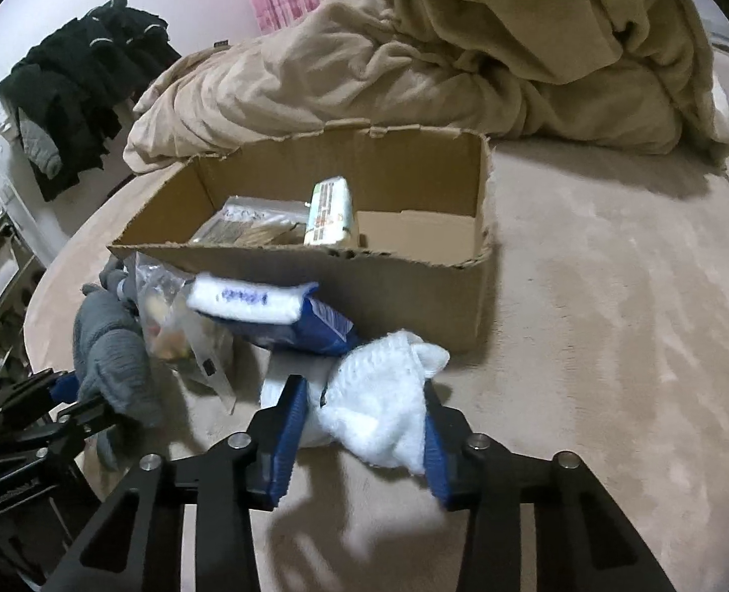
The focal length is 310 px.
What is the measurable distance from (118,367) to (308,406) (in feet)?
0.320

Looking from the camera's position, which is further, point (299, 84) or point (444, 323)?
point (299, 84)

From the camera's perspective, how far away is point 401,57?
277 mm

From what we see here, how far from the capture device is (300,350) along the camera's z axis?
0.125m

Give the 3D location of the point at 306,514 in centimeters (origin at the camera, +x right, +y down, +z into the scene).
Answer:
(-2.5, 9.9, 11.3)

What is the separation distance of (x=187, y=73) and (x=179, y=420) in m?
0.916

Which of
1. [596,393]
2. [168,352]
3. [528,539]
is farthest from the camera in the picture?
[168,352]

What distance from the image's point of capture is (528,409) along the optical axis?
121 millimetres

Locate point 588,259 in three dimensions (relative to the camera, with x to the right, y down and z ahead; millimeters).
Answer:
(150, -25, 167)

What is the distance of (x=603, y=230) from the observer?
0.595ft

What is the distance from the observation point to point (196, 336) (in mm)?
130

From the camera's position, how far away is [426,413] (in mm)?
95

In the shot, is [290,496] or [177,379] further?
[177,379]

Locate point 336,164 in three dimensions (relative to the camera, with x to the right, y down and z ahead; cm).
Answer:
(-2.0, -9.9, 21.7)

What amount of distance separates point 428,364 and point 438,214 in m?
0.139

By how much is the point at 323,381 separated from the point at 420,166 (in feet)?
0.512

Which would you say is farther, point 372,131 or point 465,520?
point 372,131

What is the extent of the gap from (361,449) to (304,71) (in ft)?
1.267

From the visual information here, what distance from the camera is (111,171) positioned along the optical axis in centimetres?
128.3

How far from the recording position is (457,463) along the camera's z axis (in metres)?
0.070

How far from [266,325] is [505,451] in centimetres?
8.4

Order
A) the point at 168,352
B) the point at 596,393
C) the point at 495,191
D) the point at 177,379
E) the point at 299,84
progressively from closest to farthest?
1. the point at 596,393
2. the point at 168,352
3. the point at 177,379
4. the point at 495,191
5. the point at 299,84

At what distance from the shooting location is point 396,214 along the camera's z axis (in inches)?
9.07
